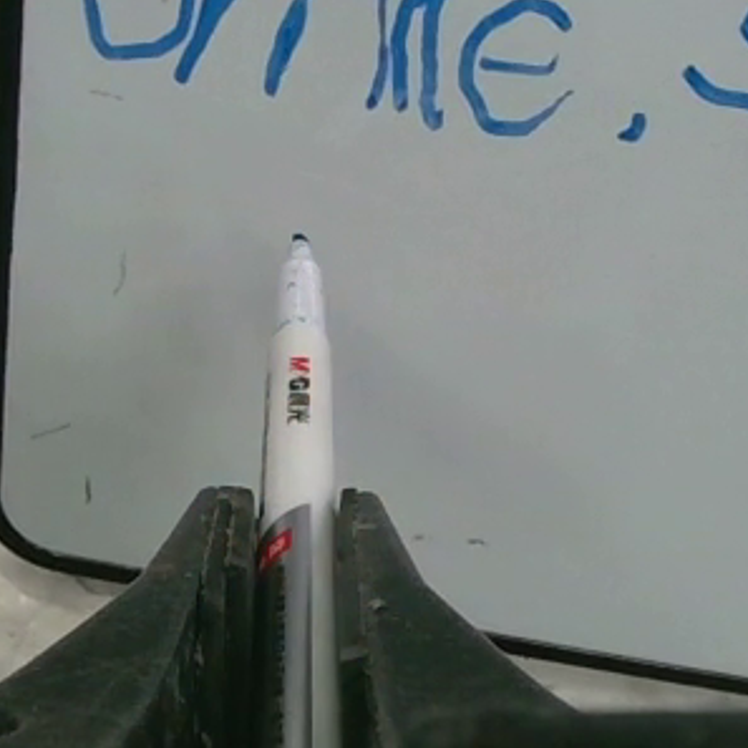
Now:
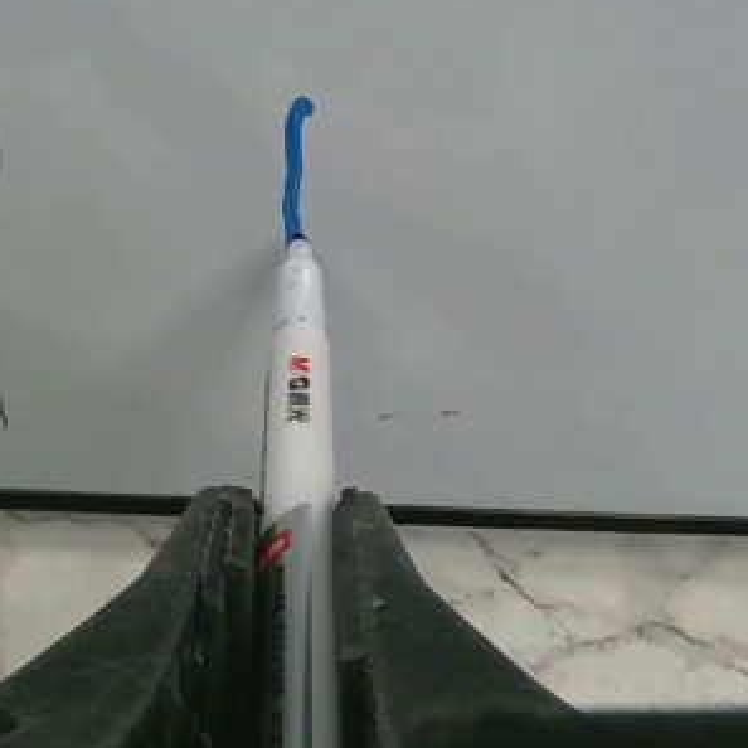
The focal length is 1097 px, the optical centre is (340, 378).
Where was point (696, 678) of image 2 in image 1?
out of view
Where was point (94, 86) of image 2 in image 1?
[210, 229]
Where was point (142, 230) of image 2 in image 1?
[232, 349]
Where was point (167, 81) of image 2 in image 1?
[270, 232]
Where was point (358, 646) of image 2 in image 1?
on the gripper
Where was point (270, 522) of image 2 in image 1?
on the gripper
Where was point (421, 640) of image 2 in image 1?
on the gripper
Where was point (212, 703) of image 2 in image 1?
on the gripper
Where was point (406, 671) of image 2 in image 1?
on the gripper
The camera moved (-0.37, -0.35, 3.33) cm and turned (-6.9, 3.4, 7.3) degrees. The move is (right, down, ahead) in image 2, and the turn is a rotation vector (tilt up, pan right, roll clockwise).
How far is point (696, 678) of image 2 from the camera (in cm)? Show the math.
Match in image 1: out of view, so can't triangulate
Depth ≈ 27.4 cm
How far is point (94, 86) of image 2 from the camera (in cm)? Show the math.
Match in image 1: (210, 229)
Lens distortion: small
With the camera's turn undone = (210, 229) rotated by (6.9, -3.4, -7.3) degrees = (113, 113)
Parallax in y = 113 − 86 = 27 px
Pixels from centre = 113 − 378 = -265 px
Depth = (focal length × move down − pixels from centre × move ahead) ÷ parallax = (1097 × (-0.35) − (-265) × 3.33) ÷ 27 = (-383.95 − (-882.45)) ÷ 27 = 498.5 ÷ 27 = 18.5 cm
